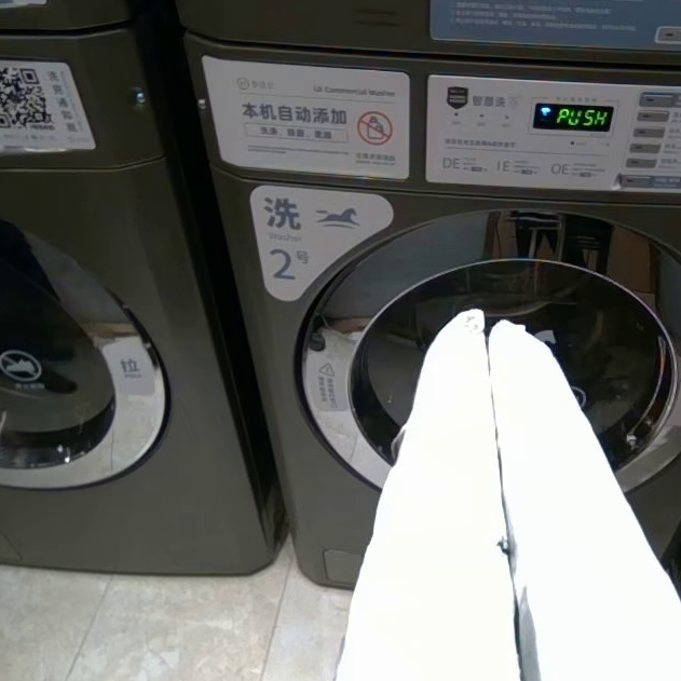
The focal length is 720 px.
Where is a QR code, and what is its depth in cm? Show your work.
Position in the image: (11, 83)
Edge pixels: (10, 127), (13, 67)
Size in pixels = sqrt((13 - 10)^2 + (127 - 67)^2) = 60 px
True size: about 5.7 cm
Depth = focal length * true size / size in pixels = 720 * 5.7 / 60 = 68.4 cm
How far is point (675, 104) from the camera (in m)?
0.619
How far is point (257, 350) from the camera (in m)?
0.904
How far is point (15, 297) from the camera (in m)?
0.858
